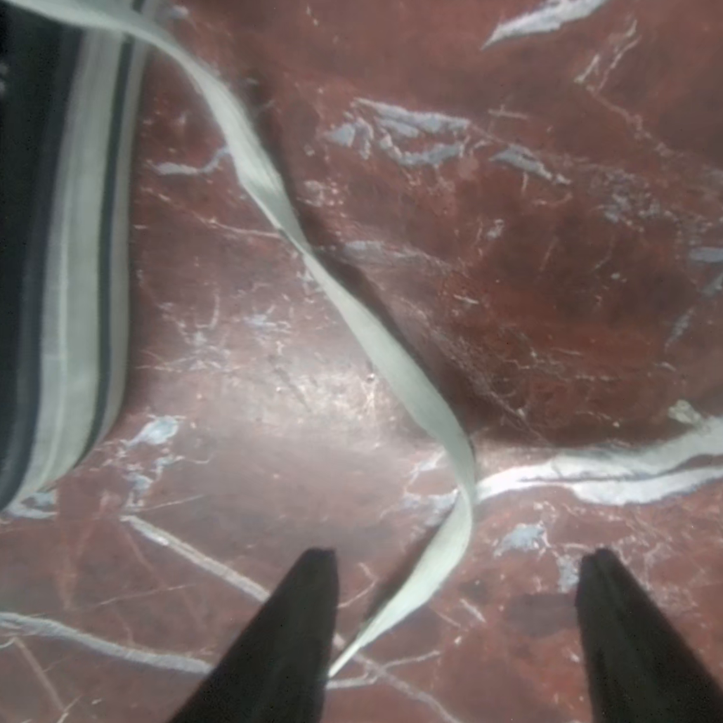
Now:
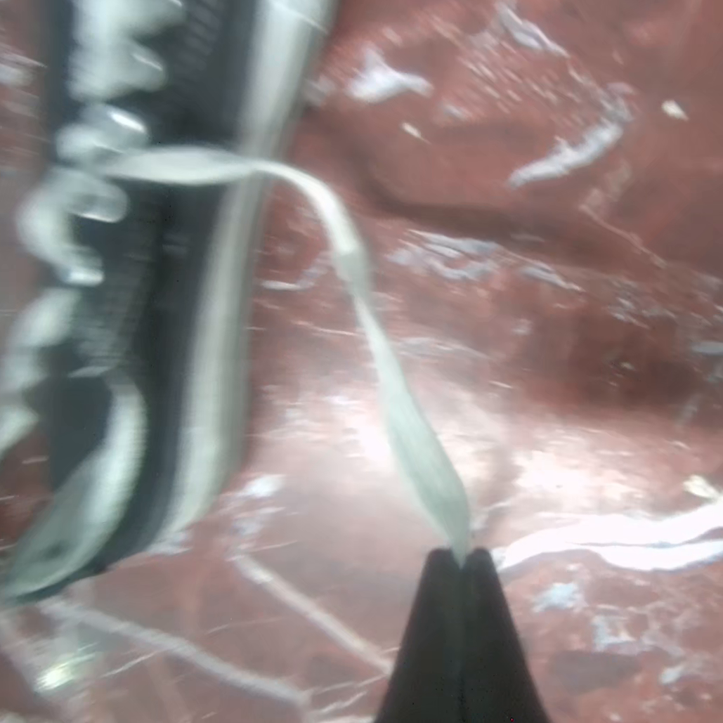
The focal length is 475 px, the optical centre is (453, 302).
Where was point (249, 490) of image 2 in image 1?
[144, 436]
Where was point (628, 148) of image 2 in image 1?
[638, 2]
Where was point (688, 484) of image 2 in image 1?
[672, 410]
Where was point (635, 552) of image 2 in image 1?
[609, 486]
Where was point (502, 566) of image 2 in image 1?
[457, 510]
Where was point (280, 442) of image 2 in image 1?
[182, 375]
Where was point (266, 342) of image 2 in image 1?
[158, 246]
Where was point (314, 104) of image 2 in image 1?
out of view
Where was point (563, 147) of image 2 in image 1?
out of view
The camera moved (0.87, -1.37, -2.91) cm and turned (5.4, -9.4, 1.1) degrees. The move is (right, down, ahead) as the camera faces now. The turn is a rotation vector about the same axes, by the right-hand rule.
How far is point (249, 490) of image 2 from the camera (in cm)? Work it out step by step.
Match in image 1: (144, 436)
Lens distortion: small, but non-square pixels can throw off triangulation
Depth by eye ≈ 18.1 cm
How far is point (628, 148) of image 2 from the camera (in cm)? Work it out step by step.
Match in image 1: (638, 2)
Lens distortion: small, but non-square pixels can throw off triangulation
Depth by eye ≈ 13.4 cm
